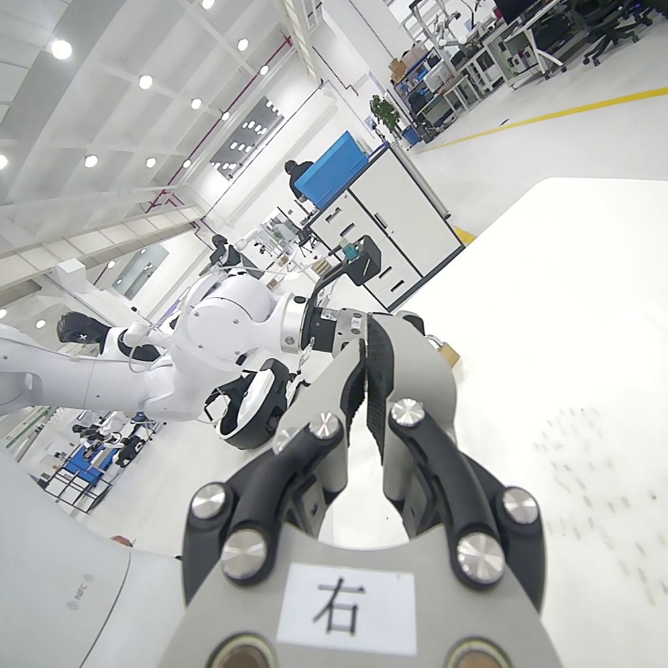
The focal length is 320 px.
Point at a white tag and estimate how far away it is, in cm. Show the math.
Pixel: (331, 607)
Edge pixels: (283, 603), (415, 615)
Size in pixels = sqrt((415 - 283)^2 + (615 - 603)^2) = 133 px
Real size ≈ 2.2 cm
Depth = focal length * real size / size in pixels = 320 * 2.2 / 133 = 5.3 cm
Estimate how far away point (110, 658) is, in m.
0.307
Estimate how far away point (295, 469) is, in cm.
7.6
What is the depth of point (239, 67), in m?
5.181
